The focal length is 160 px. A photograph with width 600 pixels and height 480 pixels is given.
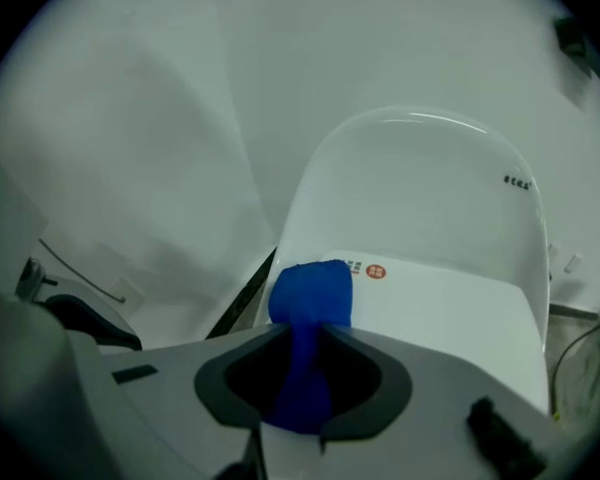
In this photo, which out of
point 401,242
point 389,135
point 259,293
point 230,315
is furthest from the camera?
point 259,293

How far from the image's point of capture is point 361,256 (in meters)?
0.181

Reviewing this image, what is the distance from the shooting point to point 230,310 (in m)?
0.574

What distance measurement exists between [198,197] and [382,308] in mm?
535

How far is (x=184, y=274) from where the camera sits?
41.5 centimetres

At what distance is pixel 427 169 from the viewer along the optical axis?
14.8cm

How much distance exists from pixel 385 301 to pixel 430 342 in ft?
0.190

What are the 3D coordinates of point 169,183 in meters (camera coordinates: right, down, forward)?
(-0.358, -0.160, 0.344)

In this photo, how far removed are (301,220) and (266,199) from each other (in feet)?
1.652

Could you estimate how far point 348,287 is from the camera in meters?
0.128

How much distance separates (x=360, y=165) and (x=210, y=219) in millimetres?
484

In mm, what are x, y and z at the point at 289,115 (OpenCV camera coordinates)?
(-34, -384, 408)

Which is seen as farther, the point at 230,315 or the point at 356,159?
the point at 230,315

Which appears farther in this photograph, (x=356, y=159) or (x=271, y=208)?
(x=271, y=208)

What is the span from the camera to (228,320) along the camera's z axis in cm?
56.3

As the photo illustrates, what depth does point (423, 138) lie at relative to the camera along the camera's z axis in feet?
0.450

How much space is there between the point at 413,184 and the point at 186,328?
2.288 feet

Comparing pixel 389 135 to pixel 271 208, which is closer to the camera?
pixel 389 135

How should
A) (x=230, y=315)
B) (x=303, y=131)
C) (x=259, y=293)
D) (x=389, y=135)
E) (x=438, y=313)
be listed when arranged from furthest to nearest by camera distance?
(x=259, y=293)
(x=230, y=315)
(x=303, y=131)
(x=389, y=135)
(x=438, y=313)

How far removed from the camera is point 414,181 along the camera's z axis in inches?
6.25

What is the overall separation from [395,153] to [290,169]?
42.5cm

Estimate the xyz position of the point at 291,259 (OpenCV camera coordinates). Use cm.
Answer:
(-1.1, 2.5, 19.7)

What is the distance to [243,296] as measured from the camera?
637mm
